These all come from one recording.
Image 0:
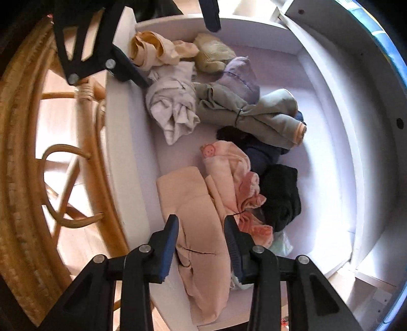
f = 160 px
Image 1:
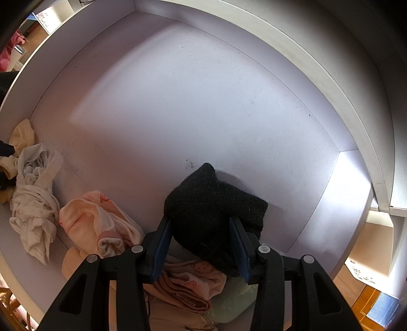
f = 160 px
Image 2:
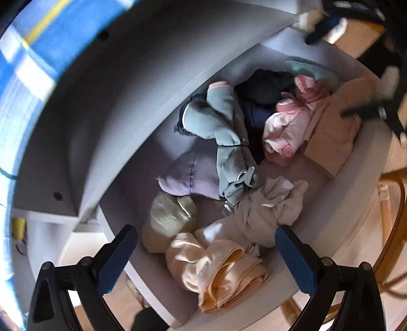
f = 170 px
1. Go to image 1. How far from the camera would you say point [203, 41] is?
0.169 m
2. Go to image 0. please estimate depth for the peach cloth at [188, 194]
0.176 m
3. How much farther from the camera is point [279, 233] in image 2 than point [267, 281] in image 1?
0.046 m
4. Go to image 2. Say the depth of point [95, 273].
0.053 m
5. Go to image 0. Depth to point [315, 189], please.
0.244 m
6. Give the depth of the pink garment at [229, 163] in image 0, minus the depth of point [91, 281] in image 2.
0.138 m
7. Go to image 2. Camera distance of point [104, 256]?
0.067 m
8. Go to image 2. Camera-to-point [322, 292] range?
0.038 m
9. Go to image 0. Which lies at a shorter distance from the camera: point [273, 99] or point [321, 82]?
Point [273, 99]
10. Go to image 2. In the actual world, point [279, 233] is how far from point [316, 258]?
0.039 m
